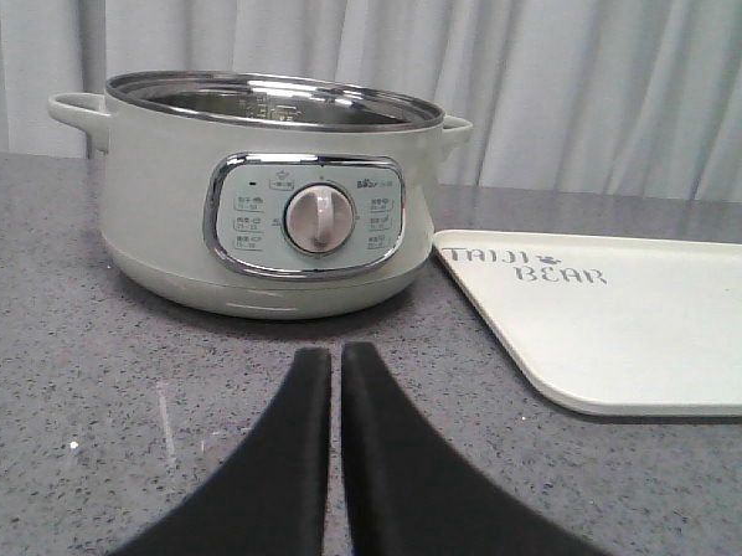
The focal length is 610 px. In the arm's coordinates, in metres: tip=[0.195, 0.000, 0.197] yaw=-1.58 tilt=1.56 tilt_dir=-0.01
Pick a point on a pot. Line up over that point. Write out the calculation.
Pot: at (271, 209)
Going straight down, the gripper lands: below the picture
Error right in the picture ≈ -0.026 m
Error up in the picture ≈ 0.224 m
Picture right, in the arm's axes = (cos(yaw), sin(yaw)) = (cos(-1.58), sin(-1.58)) = (-0.009, -1.000)
Picture up, in the arm's axes = (-sin(yaw), cos(yaw)) = (1.000, -0.009)
Move = error right * picture right + error up * picture up = -0.026 * (-0.009, -1.000) + 0.224 * (1.000, -0.009) = (0.224, 0.024) m
Target = tip + move = (0.195, 0.000) + (0.224, 0.024) = (0.419, 0.024) m
Length of the move = sqrt(0.224^2 + 0.024^2) = 0.225 m
Already lined up (within 0.02 m)? 0.225 >= 0.02, so no
